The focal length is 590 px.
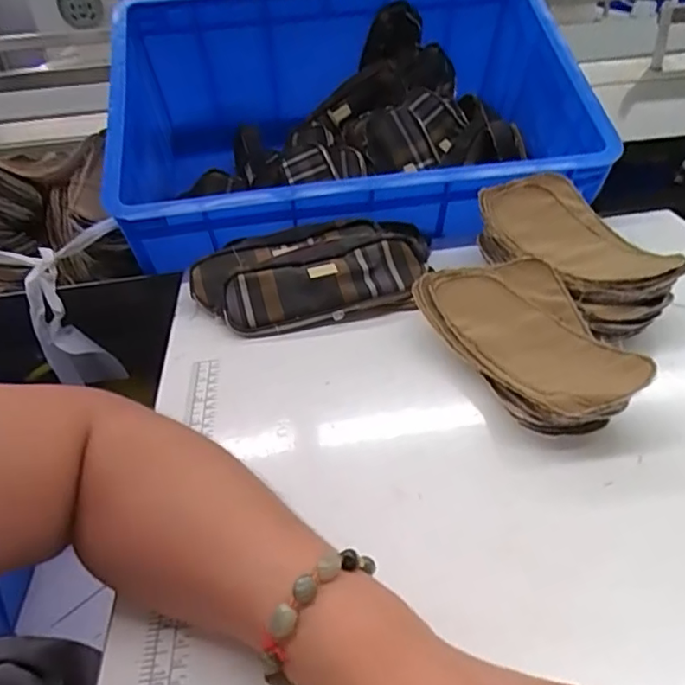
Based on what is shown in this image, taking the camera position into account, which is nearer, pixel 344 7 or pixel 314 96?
pixel 344 7

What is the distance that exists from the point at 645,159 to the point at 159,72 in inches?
29.55

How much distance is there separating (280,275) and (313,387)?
0.127 metres

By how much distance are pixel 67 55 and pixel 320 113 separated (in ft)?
2.535

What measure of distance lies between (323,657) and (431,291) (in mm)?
315

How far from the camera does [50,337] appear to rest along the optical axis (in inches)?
24.18

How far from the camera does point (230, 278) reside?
20.62 inches

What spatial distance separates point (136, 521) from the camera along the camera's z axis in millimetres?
292

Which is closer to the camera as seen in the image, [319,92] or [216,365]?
[216,365]

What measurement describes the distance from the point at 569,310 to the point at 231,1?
57.5 centimetres

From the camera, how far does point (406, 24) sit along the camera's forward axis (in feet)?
2.496

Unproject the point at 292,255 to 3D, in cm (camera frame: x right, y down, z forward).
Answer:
(-4.6, -8.0, 54.4)

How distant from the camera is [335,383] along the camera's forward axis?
458 millimetres

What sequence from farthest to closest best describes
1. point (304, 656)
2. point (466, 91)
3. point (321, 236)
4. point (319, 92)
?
point (319, 92), point (466, 91), point (321, 236), point (304, 656)

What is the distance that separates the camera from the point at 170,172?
2.669ft

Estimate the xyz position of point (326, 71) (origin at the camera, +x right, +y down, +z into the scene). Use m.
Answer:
(-0.025, -0.418, 0.907)

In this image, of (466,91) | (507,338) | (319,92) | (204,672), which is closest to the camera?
(204,672)

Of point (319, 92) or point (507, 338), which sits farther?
point (319, 92)

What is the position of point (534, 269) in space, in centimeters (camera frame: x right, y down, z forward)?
(16.3, -6.2, 49.9)

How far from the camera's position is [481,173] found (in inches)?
23.03

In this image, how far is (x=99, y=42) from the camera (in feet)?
3.921

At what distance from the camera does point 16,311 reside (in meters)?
0.606

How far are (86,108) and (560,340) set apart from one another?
77.2 cm
